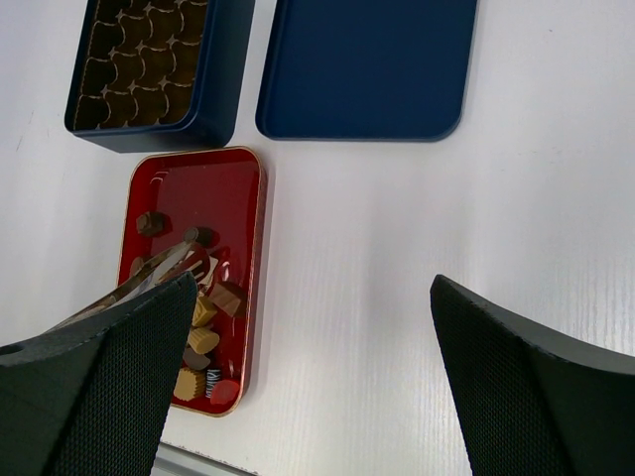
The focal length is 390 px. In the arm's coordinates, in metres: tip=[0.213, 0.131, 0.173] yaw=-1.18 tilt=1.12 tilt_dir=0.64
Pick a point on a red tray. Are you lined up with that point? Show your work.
Red tray: pixel (214, 188)
Going straight down, the gripper lands at: (408, 297)
Gap right in the image ≈ -0.186 m
Gap up in the image ≈ 0.106 m
Image right, in the arm's axes = (cos(yaw), sin(yaw)) = (cos(-1.18), sin(-1.18)) = (0.381, -0.925)
Image up, in the arm's axes = (-sin(yaw), cos(yaw)) = (0.925, 0.381)
Move = gap right · image right + gap up · image up = -0.186 · (0.381, -0.925) + 0.106 · (0.925, 0.381) = (0.027, 0.212) m
Goal = tip + move = (0.213, 0.131) + (0.027, 0.212) = (0.240, 0.343) m
Length of the move = √(0.027² + 0.212²) = 0.214 m
Lined up (within 0.02 m)? 0.214 ≥ 0.02, so no
